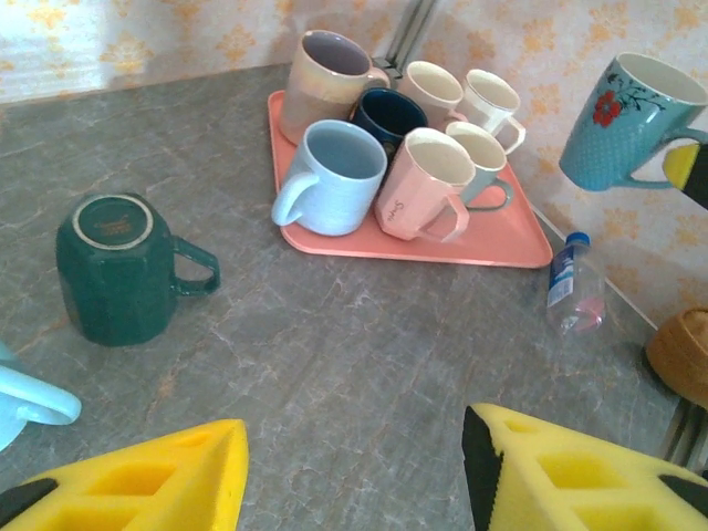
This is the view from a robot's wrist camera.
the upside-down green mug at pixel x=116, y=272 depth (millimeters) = 280
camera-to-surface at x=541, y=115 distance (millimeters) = 688
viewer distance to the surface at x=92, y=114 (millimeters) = 475
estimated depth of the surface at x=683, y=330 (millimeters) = 508
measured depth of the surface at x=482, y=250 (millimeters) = 566
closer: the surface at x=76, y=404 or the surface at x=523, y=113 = surface at x=76, y=404
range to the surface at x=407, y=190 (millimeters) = 452
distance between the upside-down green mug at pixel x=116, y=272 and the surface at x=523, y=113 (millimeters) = 659
